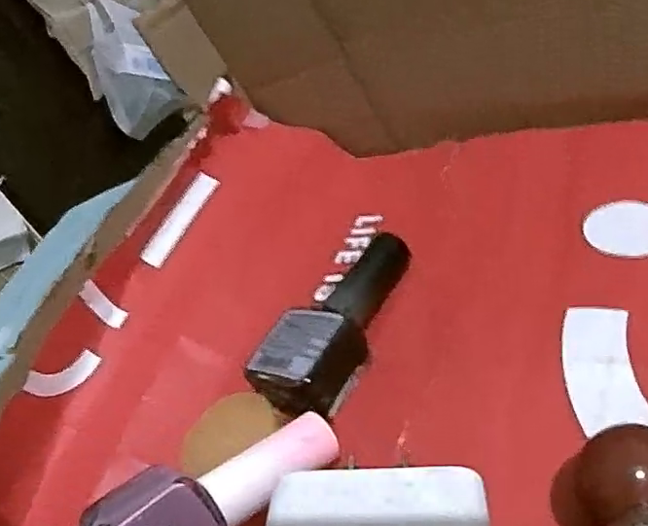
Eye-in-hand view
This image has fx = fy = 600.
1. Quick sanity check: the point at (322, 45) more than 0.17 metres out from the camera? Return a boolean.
true
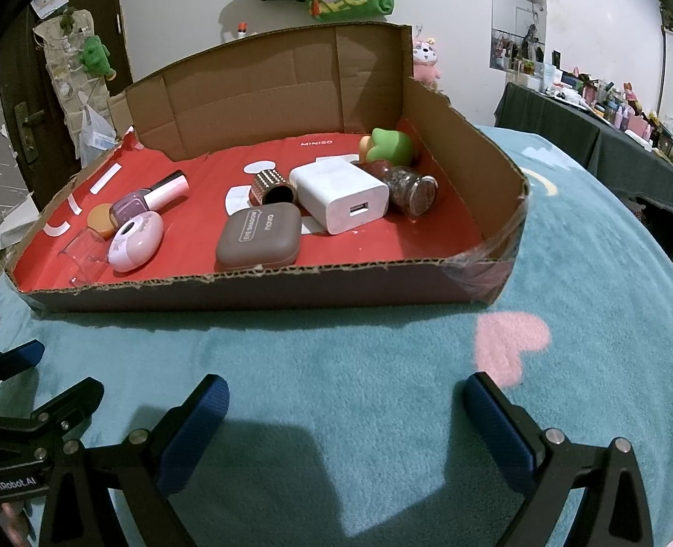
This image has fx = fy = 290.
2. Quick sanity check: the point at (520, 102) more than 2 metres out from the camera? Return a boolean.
false
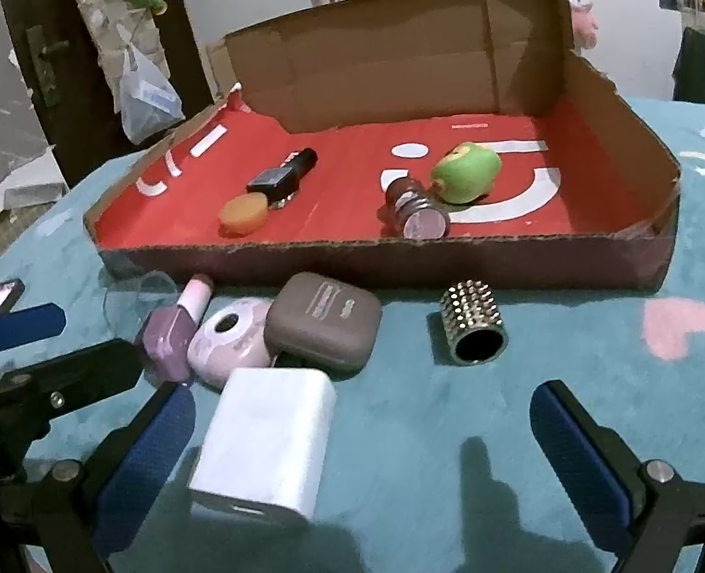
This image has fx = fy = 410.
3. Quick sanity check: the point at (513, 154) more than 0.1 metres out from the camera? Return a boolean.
true
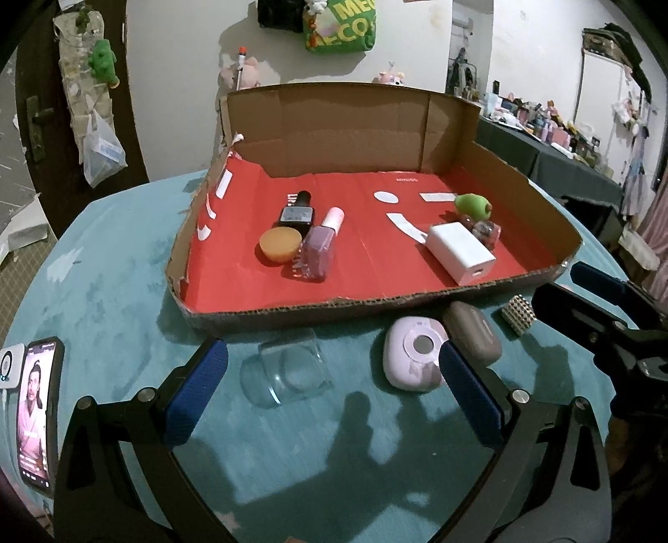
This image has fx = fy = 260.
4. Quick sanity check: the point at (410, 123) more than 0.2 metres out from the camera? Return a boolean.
true
